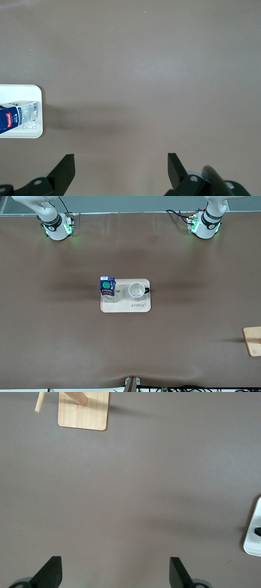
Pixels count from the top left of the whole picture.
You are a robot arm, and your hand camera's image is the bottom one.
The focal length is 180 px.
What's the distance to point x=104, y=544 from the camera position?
Around 663 mm.
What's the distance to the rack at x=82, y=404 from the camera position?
Around 577 mm.
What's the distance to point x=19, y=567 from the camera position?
Around 692 mm.
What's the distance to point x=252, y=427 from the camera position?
Around 588 mm.
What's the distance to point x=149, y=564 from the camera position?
Around 666 mm.
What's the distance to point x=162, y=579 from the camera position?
Around 673 mm.
